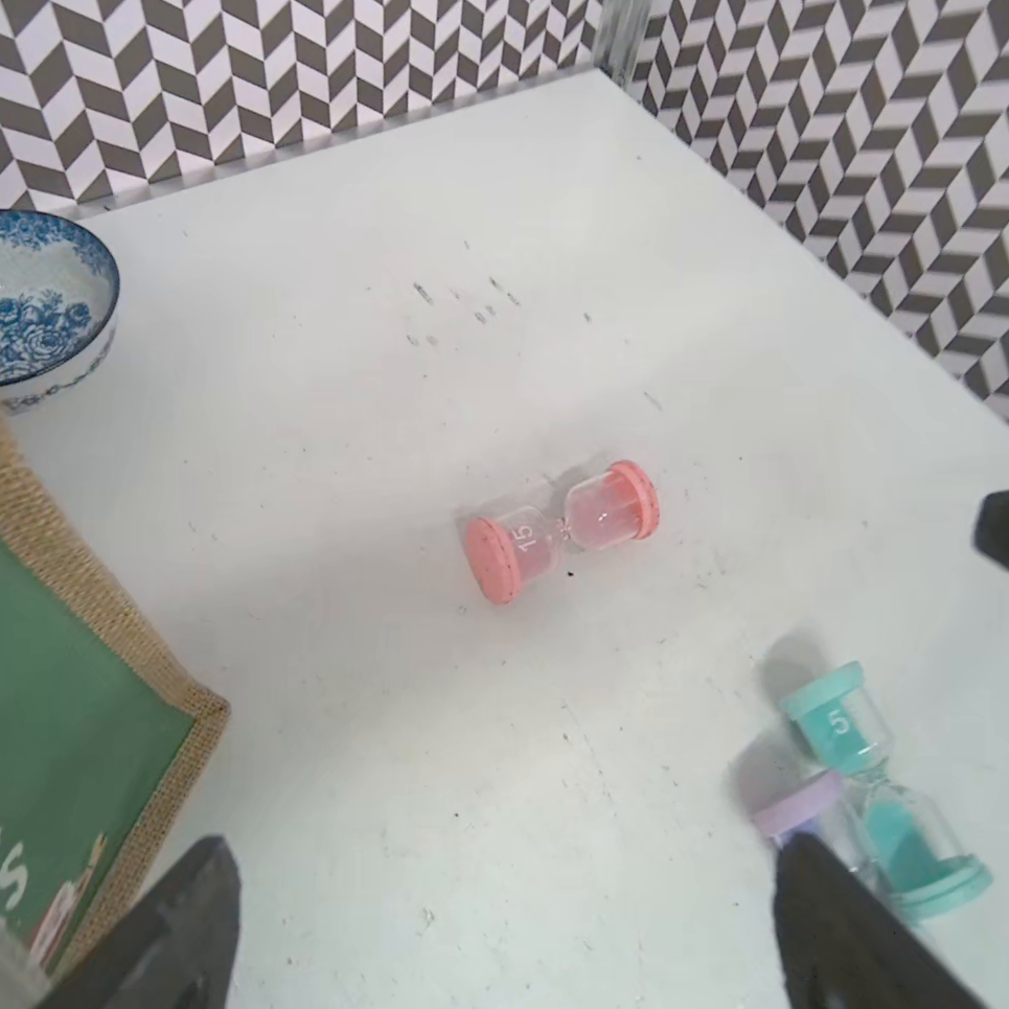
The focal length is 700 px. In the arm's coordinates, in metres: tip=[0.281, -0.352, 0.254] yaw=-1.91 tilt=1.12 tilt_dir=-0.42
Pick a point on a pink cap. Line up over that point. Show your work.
Pink cap: pixel (495, 562)
Spot straight below the gripper: (363, 949)
Offset right in the image ≈ 0.053 m
Offset up in the image ≈ 0.152 m
Image right, in the arm's axes = (cos(yaw), sin(yaw)) = (cos(-1.91), sin(-1.91)) = (-0.333, -0.943)
Image up, in the arm's axes = (-sin(yaw), cos(yaw)) = (0.943, -0.333)
Move = offset right × image right + offset up × image up = 0.053 × (-0.333, -0.943) + 0.152 × (0.943, -0.333) = (0.126, -0.101) m
Target = tip + move = (0.281, -0.352) + (0.126, -0.101) = (0.407, -0.453) m
Distance to move = √(0.126² + (-0.101)²) = 0.161 m
Lined up before the move (within 0.02 m)? 0.161 ≥ 0.02, so no
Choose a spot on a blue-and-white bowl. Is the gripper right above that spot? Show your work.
Blue-and-white bowl: pixel (21, 274)
Spot straight below the gripper: (363, 949)
Offset right in the image ≈ -0.232 m
Offset up in the image ≈ 0.313 m
Image right, in the arm's axes = (cos(yaw), sin(yaw)) = (cos(-1.91), sin(-1.91)) = (-0.333, -0.943)
Image up, in the arm's axes = (-sin(yaw), cos(yaw)) = (0.943, -0.333)
Move = offset right × image right + offset up × image up = -0.232 × (-0.333, -0.943) + 0.313 × (0.943, -0.333) = (0.372, 0.115) m
Target = tip + move = (0.281, -0.352) + (0.372, 0.115) = (0.653, -0.237) m
Distance to move = √(0.372² + 0.115²) = 0.389 m
Lined up (within 0.02 m)? 0.389 ≥ 0.02, so no
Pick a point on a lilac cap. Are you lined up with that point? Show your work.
Lilac cap: pixel (816, 797)
Spot straight below the gripper: (363, 949)
Offset right in the image ≈ 0.195 m
Offset up in the image ≈ 0.053 m
Image right, in the arm's axes = (cos(yaw), sin(yaw)) = (cos(-1.91), sin(-1.91)) = (-0.333, -0.943)
Image up, in the arm's axes = (-sin(yaw), cos(yaw)) = (0.943, -0.333)
Move = offset right × image right + offset up × image up = 0.195 × (-0.333, -0.943) + 0.053 × (0.943, -0.333) = (-0.015, -0.202) m
Target = tip + move = (0.281, -0.352) + (-0.015, -0.202) = (0.266, -0.554) m
Distance to move = √((-0.015)² + (-0.202)²) = 0.203 m
Lined up (within 0.02 m)? 0.203 ≥ 0.02, so no
